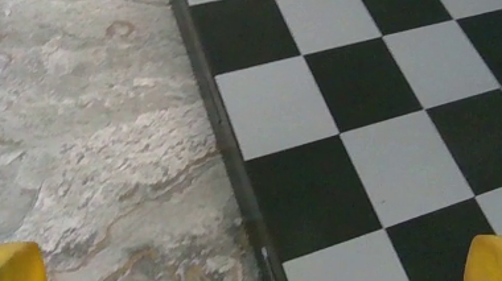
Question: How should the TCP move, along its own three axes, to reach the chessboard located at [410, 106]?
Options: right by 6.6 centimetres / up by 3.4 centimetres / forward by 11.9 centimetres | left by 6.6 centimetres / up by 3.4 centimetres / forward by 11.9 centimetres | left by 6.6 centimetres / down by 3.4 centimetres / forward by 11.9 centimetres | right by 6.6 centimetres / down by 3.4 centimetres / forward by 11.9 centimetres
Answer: right by 6.6 centimetres / down by 3.4 centimetres / forward by 11.9 centimetres

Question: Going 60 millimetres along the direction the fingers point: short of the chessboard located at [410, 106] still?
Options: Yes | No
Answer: Yes

